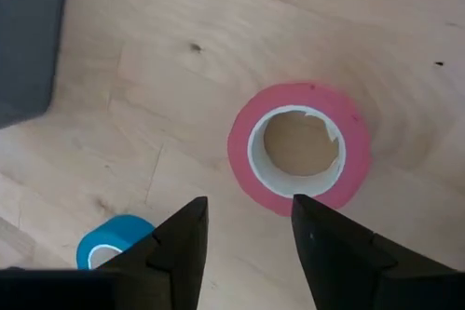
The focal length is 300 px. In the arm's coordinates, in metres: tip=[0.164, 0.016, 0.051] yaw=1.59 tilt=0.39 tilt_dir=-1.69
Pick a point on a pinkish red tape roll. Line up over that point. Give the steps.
Pinkish red tape roll: pixel (299, 146)
Going straight down, the gripper lands at: (276, 166)
Offset right in the picture ≈ 0.009 m
Offset up in the picture ≈ 0.009 m
Picture right, in the arm's axes = (cos(yaw), sin(yaw)) = (cos(1.59), sin(1.59)) = (-0.019, 1.000)
Picture up, in the arm's axes = (-sin(yaw), cos(yaw)) = (-1.000, -0.019)
Move = offset right · picture right + offset up · picture up = 0.009 · (-0.019, 1.000) + 0.009 · (-1.000, -0.019) = (-0.009, 0.009) m
New position = tip + move = (0.164, 0.016) + (-0.009, 0.009) = (0.155, 0.025) m
Distance to move = √((-0.009)² + 0.009²) = 0.013 m
Lined up before the move (within 0.02 m)? 0.013 < 0.02, so yes
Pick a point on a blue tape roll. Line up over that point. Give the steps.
Blue tape roll: pixel (111, 241)
Going straight down, the gripper lands at: (276, 166)
Offset right in the picture ≈ -0.099 m
Offset up in the picture ≈ -0.059 m
Picture right, in the arm's axes = (cos(yaw), sin(yaw)) = (cos(1.59), sin(1.59)) = (-0.019, 1.000)
Picture up, in the arm's axes = (-sin(yaw), cos(yaw)) = (-1.000, -0.019)
Move = offset right · picture right + offset up · picture up = -0.099 · (-0.019, 1.000) + (-0.059) · (-1.000, -0.019) = (0.061, -0.098) m
New position = tip + move = (0.164, 0.016) + (0.061, -0.098) = (0.225, -0.082) m
Distance to move = √(0.061² + (-0.098)²) = 0.115 m
Lined up before the move (within 0.02 m)? 0.115 ≥ 0.02, so no
